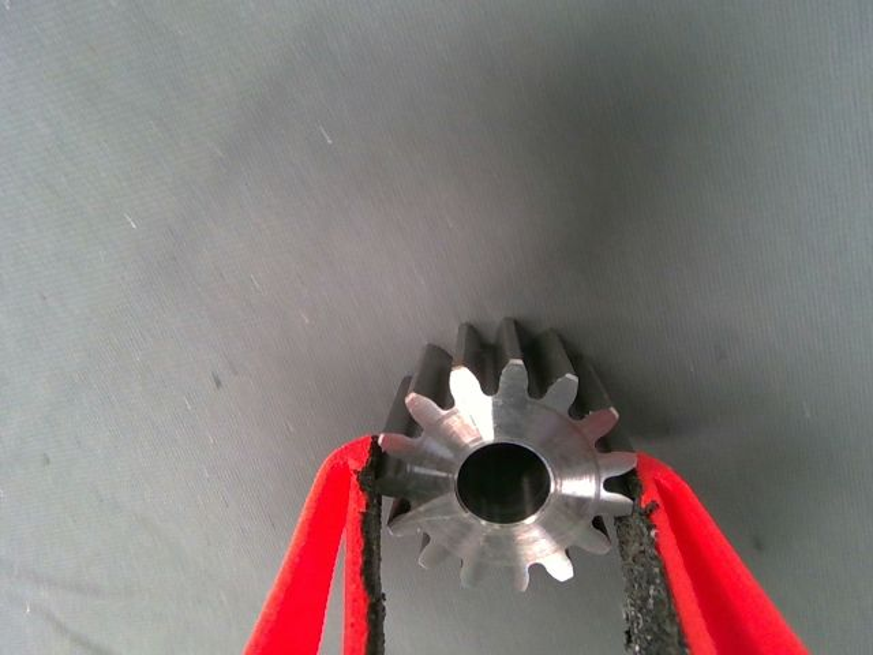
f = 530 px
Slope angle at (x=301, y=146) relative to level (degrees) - 0 deg
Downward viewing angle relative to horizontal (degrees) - 73 deg
